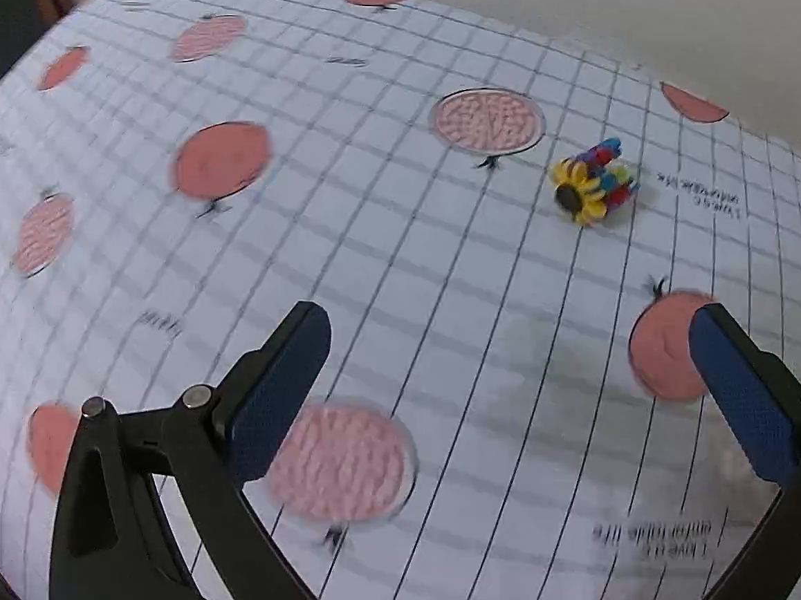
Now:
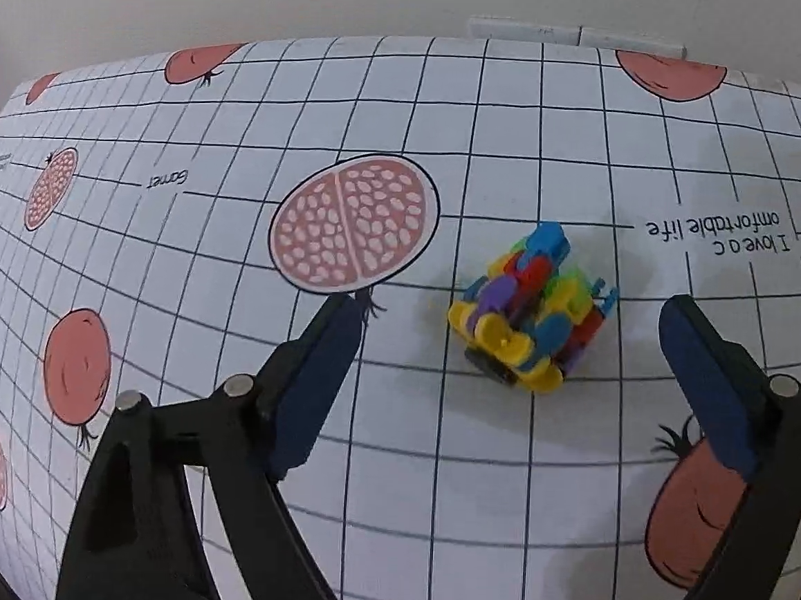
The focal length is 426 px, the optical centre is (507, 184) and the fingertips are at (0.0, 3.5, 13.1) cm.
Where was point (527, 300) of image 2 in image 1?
[599, 162]
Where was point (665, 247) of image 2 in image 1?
[665, 188]
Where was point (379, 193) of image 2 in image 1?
[509, 111]
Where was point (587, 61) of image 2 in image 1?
[642, 82]
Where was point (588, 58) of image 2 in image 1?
[643, 80]
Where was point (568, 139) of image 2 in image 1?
[623, 119]
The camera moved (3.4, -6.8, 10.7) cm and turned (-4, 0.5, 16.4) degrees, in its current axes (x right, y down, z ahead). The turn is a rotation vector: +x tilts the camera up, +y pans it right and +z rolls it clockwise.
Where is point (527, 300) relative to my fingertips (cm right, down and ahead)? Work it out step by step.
In image 1: (599, 162)
Lens distortion: small
Corrected for the turn = (599, 162) rotated by (4, -0.5, -16.4) degrees = (582, 108)
Parallax in y = 108 - 300 = -192 px
Pixels from centre = 108 - 184 = -76 px
Depth = (focal length · move down - pixels from centre · move ahead) / parallax = (426 · (-6.8) - (-76) · 10.7) / (-192) = (-2896.8 - (-813.2)) / (-192) = -2083.6 / (-192) = 10.9 cm
Right of the camera = (x - centre x) · depth / focal length = (527 - 507) · 10.9 / 426 = 0.5 cm
Down from the camera = (y - centre y) · depth / focal length = (300 - 184) · 10.9 / 426 = 3.0 cm
Offset = (right, down, depth) - fingertips = (0.5, 3.0, 10.9) - (0.0, 3.5, 13.1) = (0.5, -0.5, -2.2) cm
Between the fingers? yes
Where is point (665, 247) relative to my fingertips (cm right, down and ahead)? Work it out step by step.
In image 1: (665, 188)
Lens distortion: small
Corrected for the turn = (665, 188) rotated by (4, -0.5, -16.4) degrees = (652, 114)
Parallax in y = 114 - 247 = -133 px
Pixels from centre = 114 - 184 = -70 px
Depth = (focal length · move down - pixels from centre · move ahead) / parallax = (426 · (-6.8) - (-70) · 10.7) / (-133) = (-2896.8 - (-749)) / (-133) = -2147.8 / (-133) = 16.1 cm
Right of the camera ≈ 6.3 cm
Down from the camera ≈ 2.5 cm
Offset = (right, down, depth) - fingertips = (6.3, 2.5, 16.1) - (0.0, 3.5, 13.1) = (6.3, -1.0, 3.0) cm
Between the fingers? no
